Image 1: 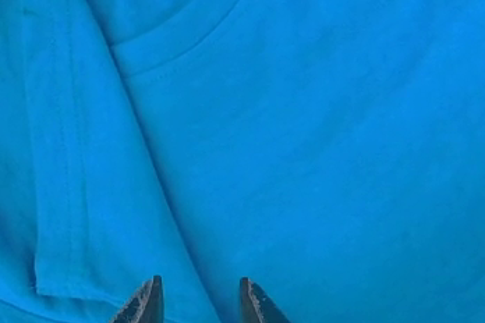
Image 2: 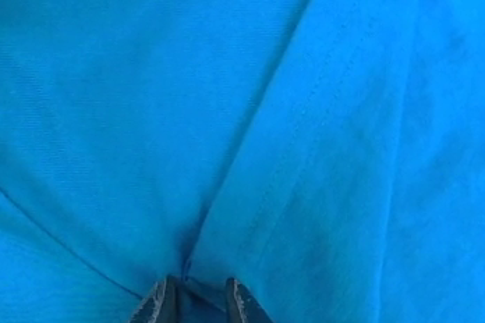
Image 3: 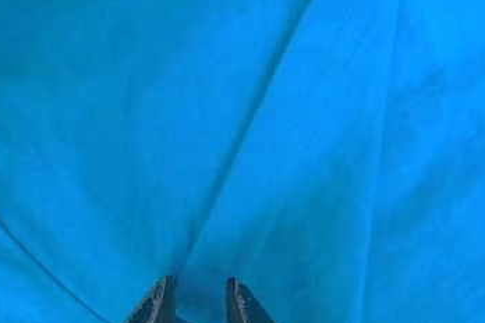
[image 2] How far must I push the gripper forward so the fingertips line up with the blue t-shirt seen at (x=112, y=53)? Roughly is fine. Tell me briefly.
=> Roughly 2 inches ahead of the tips.
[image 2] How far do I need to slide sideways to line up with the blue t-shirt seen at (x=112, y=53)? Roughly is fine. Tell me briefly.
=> 1 inch to the left.
